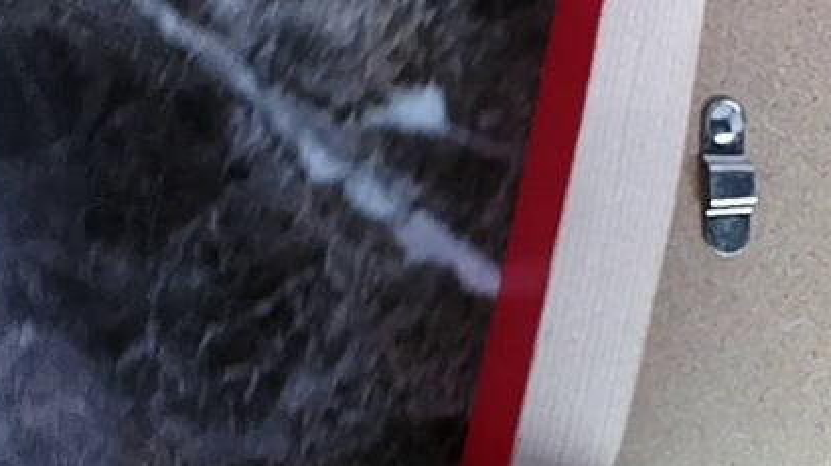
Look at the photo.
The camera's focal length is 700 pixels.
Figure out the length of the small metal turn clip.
about 2.5 cm

